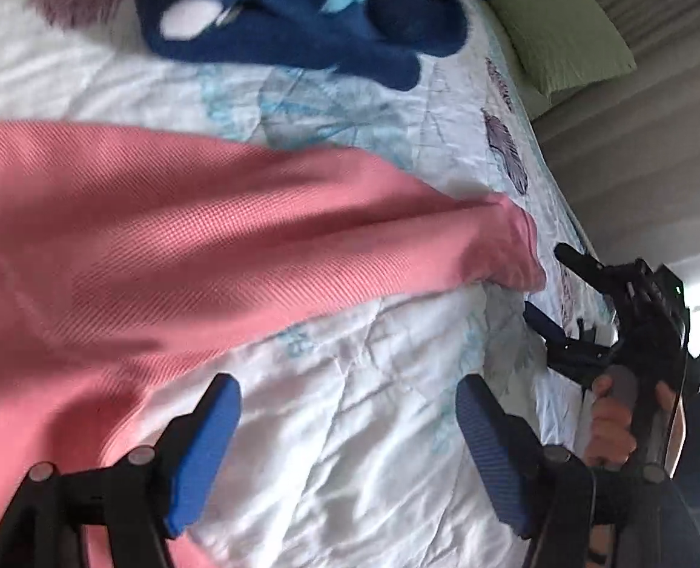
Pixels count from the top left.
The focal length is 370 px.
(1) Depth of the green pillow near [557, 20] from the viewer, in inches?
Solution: 22.6
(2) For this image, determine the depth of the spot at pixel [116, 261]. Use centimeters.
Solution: 11.8
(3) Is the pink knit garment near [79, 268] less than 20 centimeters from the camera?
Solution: yes
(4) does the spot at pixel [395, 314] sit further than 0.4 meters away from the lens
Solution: no
